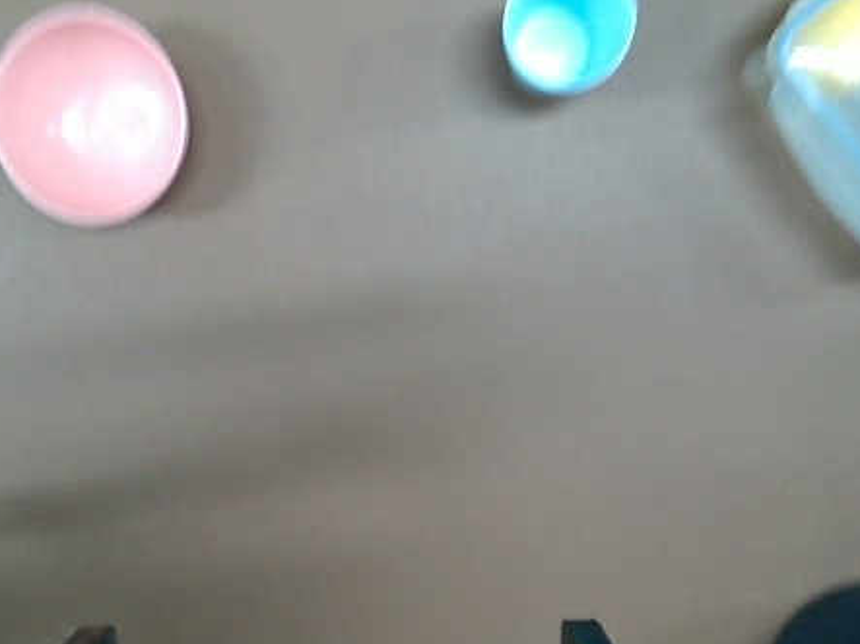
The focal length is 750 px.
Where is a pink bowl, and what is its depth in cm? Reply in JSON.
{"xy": [88, 113], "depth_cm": 53.0}
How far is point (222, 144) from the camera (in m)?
0.542
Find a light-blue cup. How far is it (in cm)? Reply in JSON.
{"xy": [571, 6], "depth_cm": 49.8}
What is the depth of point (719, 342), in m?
0.541
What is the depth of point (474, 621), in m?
0.593
